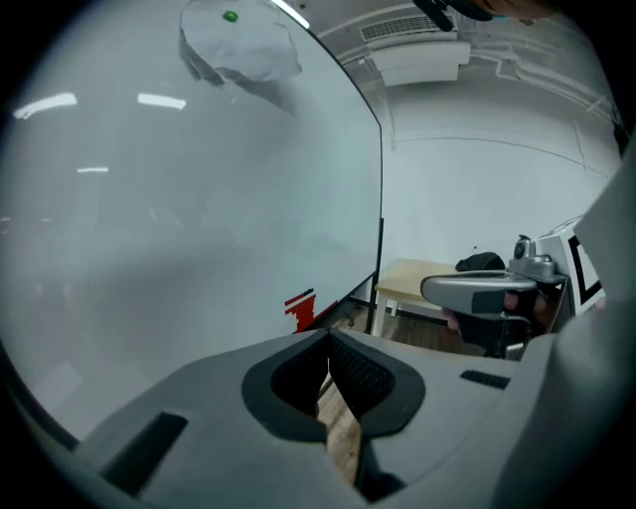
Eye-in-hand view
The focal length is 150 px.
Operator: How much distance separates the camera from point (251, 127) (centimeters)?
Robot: 19cm.
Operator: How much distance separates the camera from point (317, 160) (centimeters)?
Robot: 32cm.
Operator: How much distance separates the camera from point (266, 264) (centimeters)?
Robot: 26cm.
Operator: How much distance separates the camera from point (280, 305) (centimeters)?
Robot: 29cm.
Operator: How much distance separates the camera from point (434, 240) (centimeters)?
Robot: 141cm.
